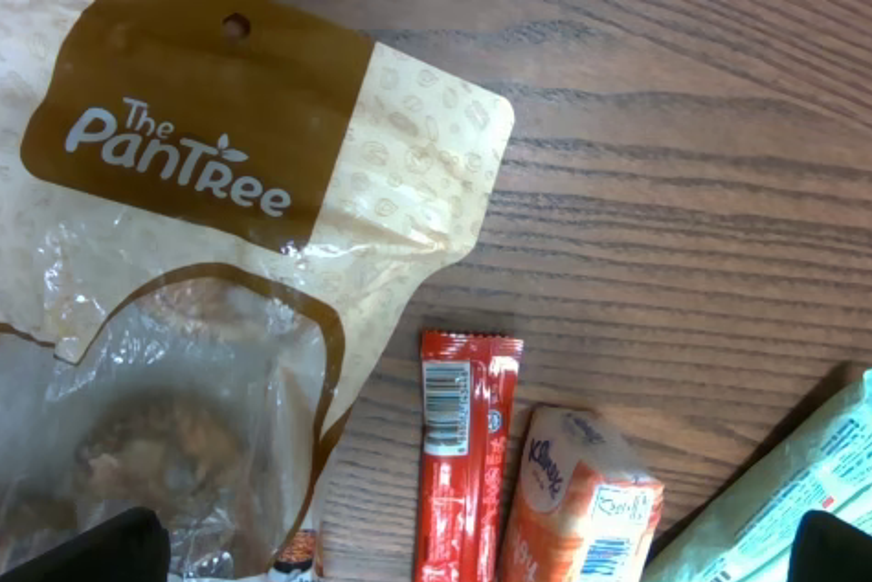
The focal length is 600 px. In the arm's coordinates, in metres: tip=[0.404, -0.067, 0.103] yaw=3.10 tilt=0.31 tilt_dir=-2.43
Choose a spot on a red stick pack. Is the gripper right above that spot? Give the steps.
Red stick pack: at (467, 360)
Spot straight below the gripper: (393, 355)
Error right in the image ≈ 0.024 m
Error up in the image ≈ -0.001 m
Image right, in the arm's axes = (cos(yaw), sin(yaw)) = (cos(3.10), sin(3.10)) = (-0.999, 0.042)
Image up, in the arm's axes = (-sin(yaw), cos(yaw)) = (-0.042, -0.999)
Move = error right * image right + error up * image up = 0.024 * (-0.999, 0.042) + (-0.001) * (-0.042, -0.999) = (-0.024, 0.002) m
Goal = tip + move = (0.404, -0.067) + (-0.024, 0.002) = (0.380, -0.065) m
Distance to move = sqrt((-0.024)^2 + 0.002^2) = 0.024 m
Lined up (within 0.02 m)? 0.024 >= 0.02, so no
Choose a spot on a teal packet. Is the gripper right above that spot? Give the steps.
Teal packet: at (850, 469)
Spot straight below the gripper: (393, 355)
Error right in the image ≈ 0.169 m
Error up in the image ≈ -0.048 m
Image right, in the arm's axes = (cos(yaw), sin(yaw)) = (cos(3.10), sin(3.10)) = (-0.999, 0.042)
Image up, in the arm's axes = (-sin(yaw), cos(yaw)) = (-0.042, -0.999)
Move = error right * image right + error up * image up = 0.169 * (-0.999, 0.042) + (-0.048) * (-0.042, -0.999) = (-0.167, 0.055) m
Goal = tip + move = (0.404, -0.067) + (-0.167, 0.055) = (0.237, -0.012) m
Distance to move = sqrt((-0.167)^2 + 0.055^2) = 0.176 m
Lined up (within 0.02 m)? 0.176 >= 0.02, so no
